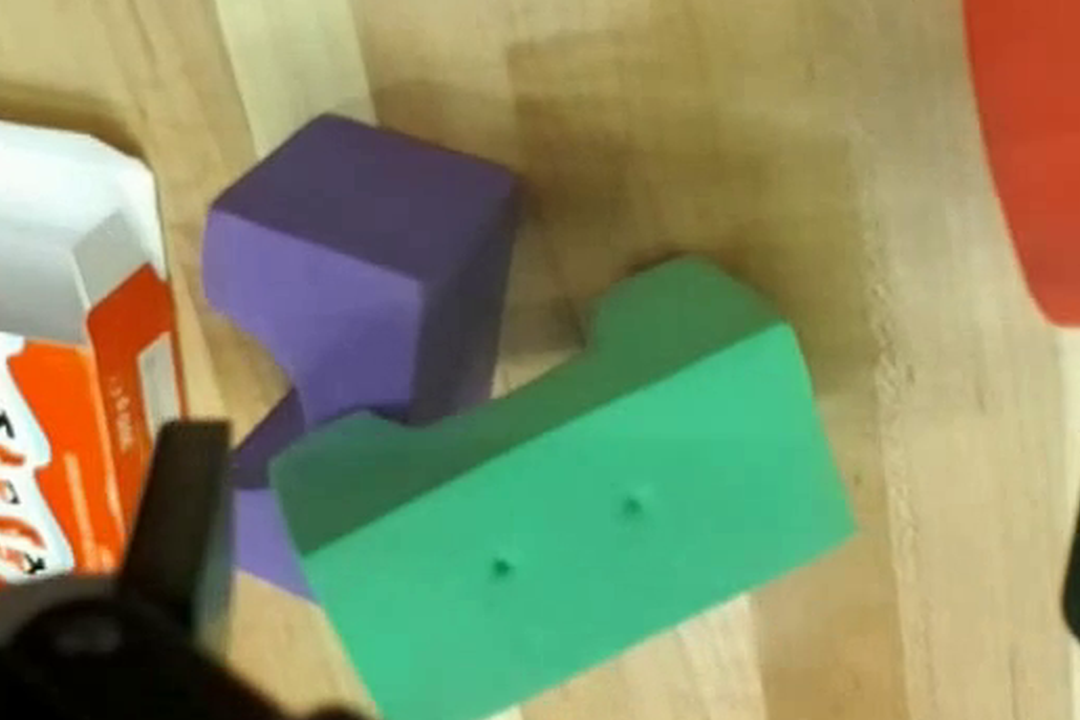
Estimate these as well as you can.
how far is the purple block at (361, 234) from the green block at (519, 532) in real life
Tell me briefly. -> That's roughly 52 mm.
Across, is the green block at (519, 532) bigger than 60 mm? -> No
The green block at (519, 532): how long? Tell me briefly. -> My estimate is 72 mm.
Determine the physical width of the purple block at (361, 234). Tell me briefly. -> 50 mm
